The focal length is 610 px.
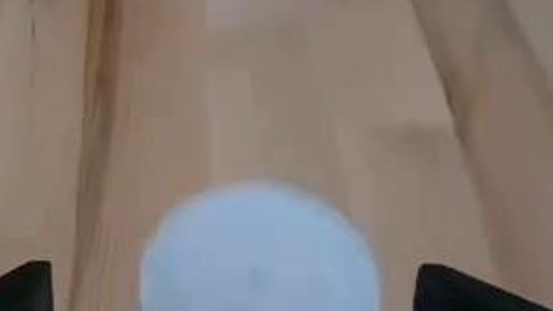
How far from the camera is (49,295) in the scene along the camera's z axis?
0.097 m

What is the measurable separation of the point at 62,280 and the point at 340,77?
0.143 m

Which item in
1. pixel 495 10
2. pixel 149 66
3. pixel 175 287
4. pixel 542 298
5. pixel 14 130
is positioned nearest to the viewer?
pixel 175 287

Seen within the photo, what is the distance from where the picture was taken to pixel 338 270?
0.101m

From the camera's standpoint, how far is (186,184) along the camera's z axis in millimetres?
217

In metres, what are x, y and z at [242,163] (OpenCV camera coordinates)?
(-0.013, 0.003, 0.226)

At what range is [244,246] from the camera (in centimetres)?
10.1

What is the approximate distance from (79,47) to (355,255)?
196 millimetres

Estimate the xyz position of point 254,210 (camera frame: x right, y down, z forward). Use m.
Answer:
(-0.004, 0.010, 0.106)

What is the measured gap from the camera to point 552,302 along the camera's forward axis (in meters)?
0.203

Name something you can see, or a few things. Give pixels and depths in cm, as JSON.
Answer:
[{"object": "cap", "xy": [259, 295], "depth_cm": 9.6}]

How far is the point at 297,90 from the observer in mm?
257

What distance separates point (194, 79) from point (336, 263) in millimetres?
167

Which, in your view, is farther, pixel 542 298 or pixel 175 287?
pixel 542 298

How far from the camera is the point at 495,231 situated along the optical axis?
219 mm

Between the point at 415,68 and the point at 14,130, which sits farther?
the point at 415,68

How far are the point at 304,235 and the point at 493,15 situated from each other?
0.237 metres

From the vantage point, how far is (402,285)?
0.200m
